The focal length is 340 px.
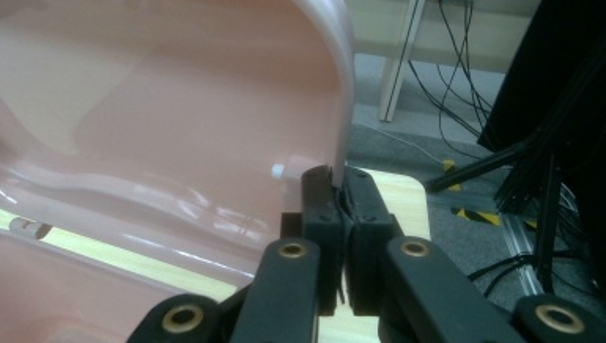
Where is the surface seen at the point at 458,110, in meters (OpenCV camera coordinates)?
(0.766, -0.299, 1.677)

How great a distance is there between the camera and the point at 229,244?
188 millimetres

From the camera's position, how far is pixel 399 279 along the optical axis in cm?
6.4

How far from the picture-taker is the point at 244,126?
16.7 cm

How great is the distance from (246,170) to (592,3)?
3.696 feet

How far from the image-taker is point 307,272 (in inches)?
2.52

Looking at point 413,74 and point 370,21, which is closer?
point 370,21

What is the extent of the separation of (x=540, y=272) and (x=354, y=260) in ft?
3.934

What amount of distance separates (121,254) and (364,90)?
5.366 feet

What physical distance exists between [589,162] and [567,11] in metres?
0.477

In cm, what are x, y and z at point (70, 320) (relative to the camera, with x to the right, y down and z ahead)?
(-18.8, 12.0, 27.3)

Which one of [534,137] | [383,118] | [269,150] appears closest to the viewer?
[269,150]

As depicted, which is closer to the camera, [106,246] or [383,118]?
[106,246]

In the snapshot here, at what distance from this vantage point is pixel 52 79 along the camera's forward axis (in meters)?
0.181

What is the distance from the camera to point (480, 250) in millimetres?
1099

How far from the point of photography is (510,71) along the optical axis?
3.556ft

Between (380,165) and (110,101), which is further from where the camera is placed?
(380,165)

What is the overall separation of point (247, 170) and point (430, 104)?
5.669ft

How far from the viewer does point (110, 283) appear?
0.202 meters

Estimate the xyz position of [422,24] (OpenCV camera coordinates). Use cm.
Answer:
(46.3, -57.0, 131.8)

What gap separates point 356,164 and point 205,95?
4.066ft

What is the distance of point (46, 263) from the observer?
0.211 meters

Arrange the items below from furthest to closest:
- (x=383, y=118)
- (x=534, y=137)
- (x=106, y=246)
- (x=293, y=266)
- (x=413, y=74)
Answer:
(x=413, y=74) → (x=383, y=118) → (x=534, y=137) → (x=106, y=246) → (x=293, y=266)
